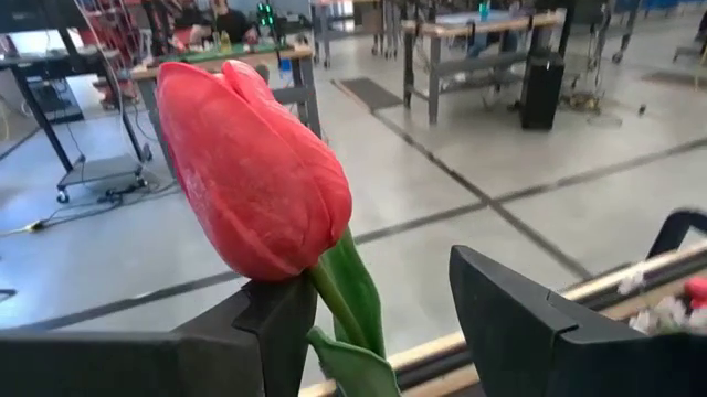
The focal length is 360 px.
| foreground pick, the red tulip seen at (253, 175) vs the spot at pixel (441, 119) | The red tulip seen at (253, 175) |
| distance camera to the spot at pixel (150, 77) | 2.52 meters |
| the spot at pixel (504, 18) depth | 3.35 meters |
| the spot at pixel (487, 196) distance from viewpoint | 2.39 meters |
| the spot at pixel (109, 261) distance from viewpoint | 2.14 meters |
